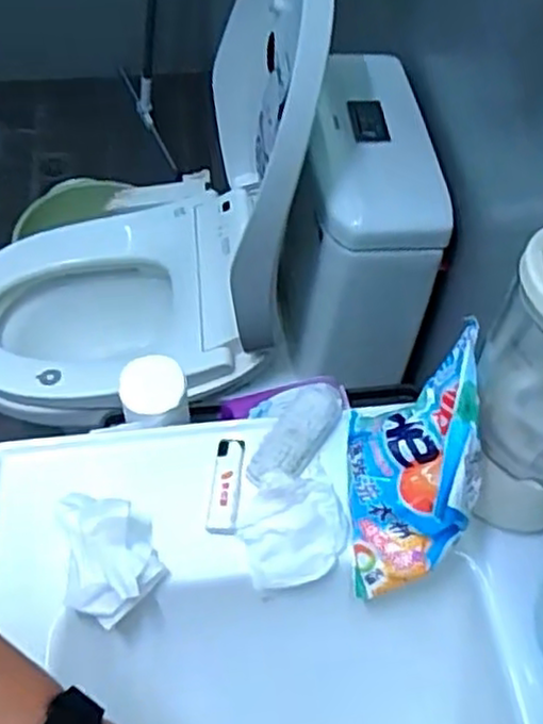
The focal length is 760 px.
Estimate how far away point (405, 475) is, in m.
0.513
